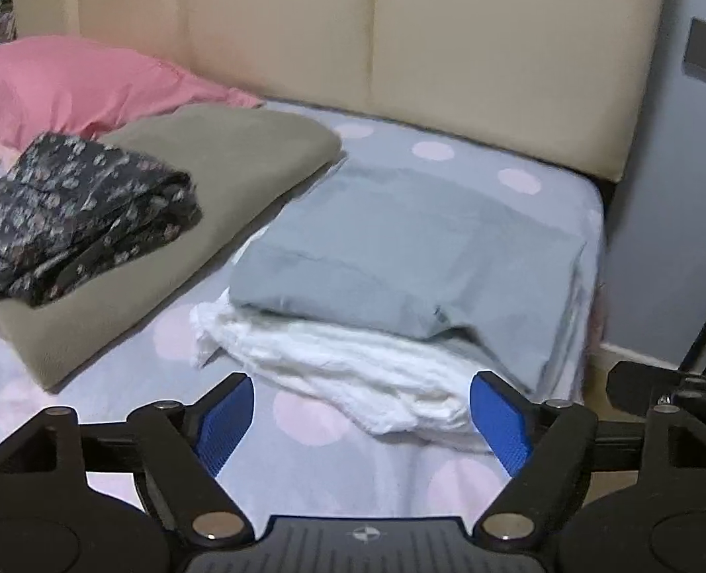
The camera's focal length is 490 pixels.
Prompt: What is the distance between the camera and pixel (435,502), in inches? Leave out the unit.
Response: 13.5

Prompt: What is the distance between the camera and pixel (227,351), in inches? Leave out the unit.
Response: 16.0

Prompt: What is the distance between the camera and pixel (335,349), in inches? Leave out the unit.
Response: 14.2

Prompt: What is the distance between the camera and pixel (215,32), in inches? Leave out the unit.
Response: 37.4

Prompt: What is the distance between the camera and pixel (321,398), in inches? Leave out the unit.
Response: 15.1

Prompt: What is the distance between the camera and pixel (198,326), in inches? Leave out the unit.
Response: 17.0

